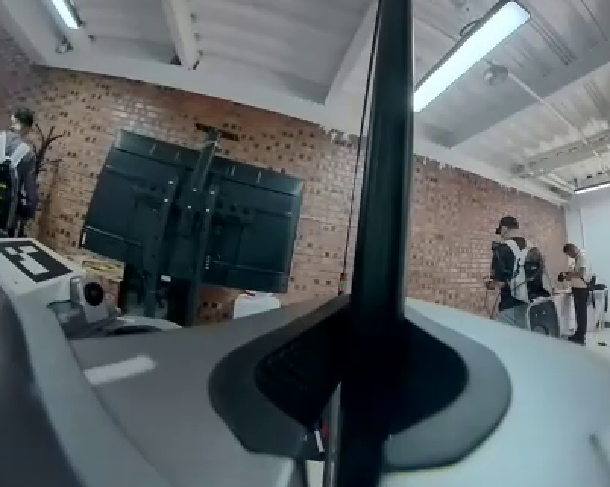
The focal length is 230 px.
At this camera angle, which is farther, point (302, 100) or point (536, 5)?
point (302, 100)

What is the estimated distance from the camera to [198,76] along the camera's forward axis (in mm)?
1747

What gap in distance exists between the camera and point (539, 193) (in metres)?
2.361

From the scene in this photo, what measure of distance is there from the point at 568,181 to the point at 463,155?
2.307 metres

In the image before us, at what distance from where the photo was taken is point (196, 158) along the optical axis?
45.68 inches

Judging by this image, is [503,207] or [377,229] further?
[503,207]

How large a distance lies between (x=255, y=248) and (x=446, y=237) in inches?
75.96

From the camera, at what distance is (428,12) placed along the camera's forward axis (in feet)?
2.686

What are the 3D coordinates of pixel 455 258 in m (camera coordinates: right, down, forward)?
(1.572, 0.233, 2.123)

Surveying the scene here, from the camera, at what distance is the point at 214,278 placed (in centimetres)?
116.2

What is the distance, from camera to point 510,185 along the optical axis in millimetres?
2307

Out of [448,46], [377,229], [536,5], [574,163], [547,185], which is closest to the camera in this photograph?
[377,229]

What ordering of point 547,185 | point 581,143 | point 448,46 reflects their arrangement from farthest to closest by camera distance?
point 547,185
point 581,143
point 448,46

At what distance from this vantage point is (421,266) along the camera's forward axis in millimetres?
2053

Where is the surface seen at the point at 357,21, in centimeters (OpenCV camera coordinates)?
(25.2, -146.0, 105.8)

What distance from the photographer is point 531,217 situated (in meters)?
2.369

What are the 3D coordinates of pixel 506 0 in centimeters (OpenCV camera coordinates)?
(81.2, -104.3, 37.0)

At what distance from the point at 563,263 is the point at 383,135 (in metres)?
5.123

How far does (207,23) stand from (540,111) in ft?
10.505

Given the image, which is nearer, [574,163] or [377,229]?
[377,229]

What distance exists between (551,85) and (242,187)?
2.401m

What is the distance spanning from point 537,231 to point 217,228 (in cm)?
411.7

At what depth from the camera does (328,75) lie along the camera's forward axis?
1.661 meters
